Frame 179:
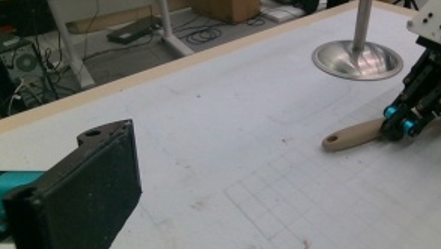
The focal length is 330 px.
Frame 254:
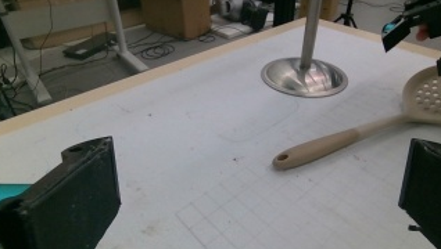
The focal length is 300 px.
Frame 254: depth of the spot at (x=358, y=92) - 49 centimetres
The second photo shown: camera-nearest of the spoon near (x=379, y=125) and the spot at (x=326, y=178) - the spot at (x=326, y=178)
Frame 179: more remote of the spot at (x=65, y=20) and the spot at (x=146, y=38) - the spot at (x=146, y=38)
